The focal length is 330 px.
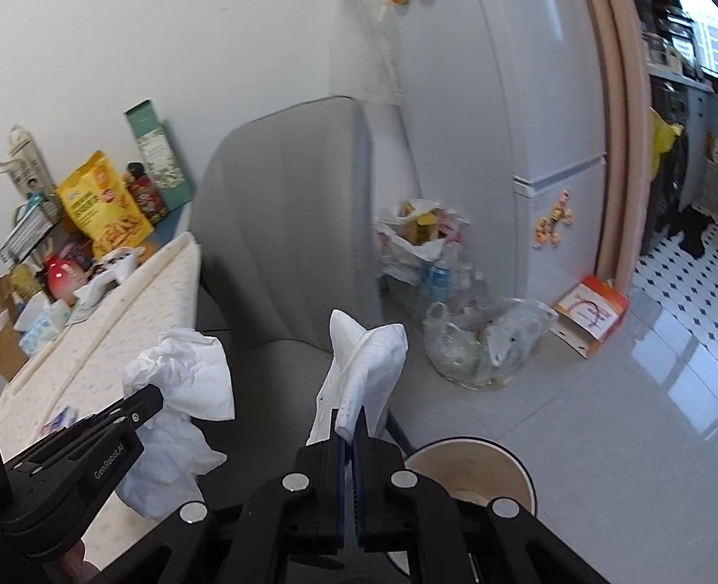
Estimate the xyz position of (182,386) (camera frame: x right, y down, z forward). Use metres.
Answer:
(-0.118, 0.061, 0.192)

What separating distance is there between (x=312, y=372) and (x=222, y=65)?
0.905 metres

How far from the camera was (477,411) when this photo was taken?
2.919ft

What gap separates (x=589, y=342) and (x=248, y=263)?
3.435 feet

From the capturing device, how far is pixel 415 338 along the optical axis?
3.807ft

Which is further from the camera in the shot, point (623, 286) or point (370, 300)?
point (623, 286)

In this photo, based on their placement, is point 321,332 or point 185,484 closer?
point 185,484

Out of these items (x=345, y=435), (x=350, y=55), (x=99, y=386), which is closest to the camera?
(x=345, y=435)

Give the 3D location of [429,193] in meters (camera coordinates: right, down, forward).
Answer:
(0.252, -0.357, 1.135)

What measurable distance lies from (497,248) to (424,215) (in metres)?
0.273

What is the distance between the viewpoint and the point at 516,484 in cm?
40.8

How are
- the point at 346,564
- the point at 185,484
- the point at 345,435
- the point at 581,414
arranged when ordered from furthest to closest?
the point at 581,414 → the point at 346,564 → the point at 185,484 → the point at 345,435

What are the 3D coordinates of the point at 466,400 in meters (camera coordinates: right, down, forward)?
(0.331, 0.322, 0.926)

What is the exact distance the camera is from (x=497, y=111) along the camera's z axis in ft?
2.109

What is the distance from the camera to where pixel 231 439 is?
21.30 inches

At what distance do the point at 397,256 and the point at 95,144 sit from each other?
1.034 meters

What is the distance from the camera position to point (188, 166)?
0.864 m

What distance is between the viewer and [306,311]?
2.089ft

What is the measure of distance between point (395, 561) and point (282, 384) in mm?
390

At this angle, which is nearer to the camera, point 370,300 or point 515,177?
point 370,300

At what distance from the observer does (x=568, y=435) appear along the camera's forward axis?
2.426 feet

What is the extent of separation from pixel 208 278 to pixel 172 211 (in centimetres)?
34.2

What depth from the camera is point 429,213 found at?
3.557ft
